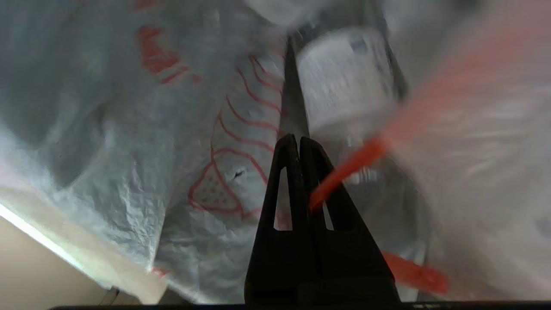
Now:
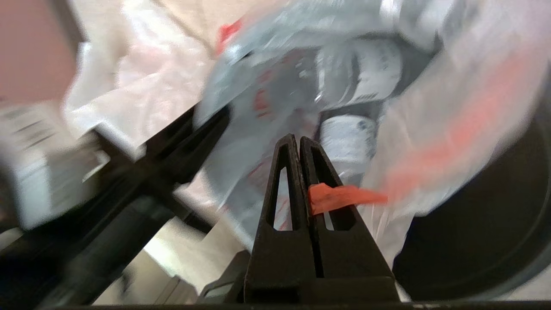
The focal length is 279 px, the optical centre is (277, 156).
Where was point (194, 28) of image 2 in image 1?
out of view
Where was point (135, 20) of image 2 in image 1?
out of view
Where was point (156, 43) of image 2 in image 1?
out of view
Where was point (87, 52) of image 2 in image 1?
out of view
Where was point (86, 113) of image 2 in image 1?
out of view
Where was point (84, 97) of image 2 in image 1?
out of view
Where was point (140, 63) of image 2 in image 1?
out of view
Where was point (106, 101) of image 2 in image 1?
out of view
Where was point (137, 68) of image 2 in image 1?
out of view
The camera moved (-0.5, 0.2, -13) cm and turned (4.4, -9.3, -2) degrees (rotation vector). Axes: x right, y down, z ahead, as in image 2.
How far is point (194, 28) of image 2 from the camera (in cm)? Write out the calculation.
Same point in image 1: out of view, so can't triangulate
Depth ≈ 48.9 cm
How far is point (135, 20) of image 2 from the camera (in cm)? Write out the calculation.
Same point in image 1: out of view, so can't triangulate
Depth ≈ 48.4 cm
